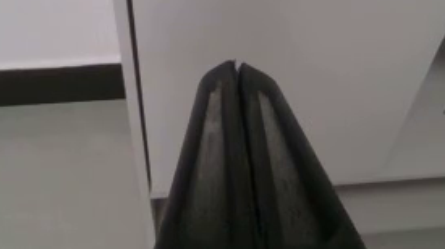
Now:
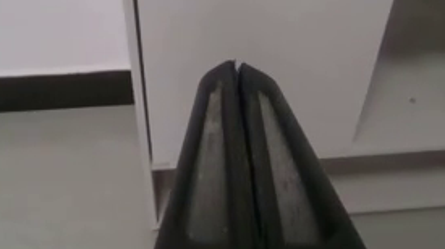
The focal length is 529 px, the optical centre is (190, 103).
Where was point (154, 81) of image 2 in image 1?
[151, 113]
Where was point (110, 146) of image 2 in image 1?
[103, 150]
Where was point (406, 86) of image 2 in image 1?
[441, 96]
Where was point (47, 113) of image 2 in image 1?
[32, 111]
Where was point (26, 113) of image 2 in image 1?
[9, 110]
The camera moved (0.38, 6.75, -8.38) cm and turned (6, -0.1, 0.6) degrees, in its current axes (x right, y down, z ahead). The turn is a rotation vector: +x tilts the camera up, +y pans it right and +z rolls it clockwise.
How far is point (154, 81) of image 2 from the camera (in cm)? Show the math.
Match in image 1: (151, 113)
Lens distortion: small
Corrected for the turn = (151, 113) rotated by (-6, 0.1, -0.6) degrees = (152, 169)
Disparity in y = 169 - 81 = 88 px
Pixels from centre = 169 - 103 = 66 px
Depth = (focal length * move down - pixels from centre * move ahead) / disparity = (529 * 6.75 - 66 * (-8.38)) / 88 = (3570.75 - (-553.08)) / 88 = 4123.83 / 88 = 46.9 cm
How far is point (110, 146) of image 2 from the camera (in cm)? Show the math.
Match in image 1: (103, 150)
Lens distortion: small
Corrected for the turn = (103, 150) rotated by (-6, 0.1, -0.6) degrees = (103, 207)
Disparity in y = 207 - 146 = 61 px
Pixels from centre = 207 - 103 = 104 px
Depth = (focal length * move down - pixels from centre * move ahead) / disparity = (529 * 6.75 - 104 * (-8.38)) / 61 = (3570.75 - (-871.52)) / 61 = 4442.27 / 61 = 72.8 cm
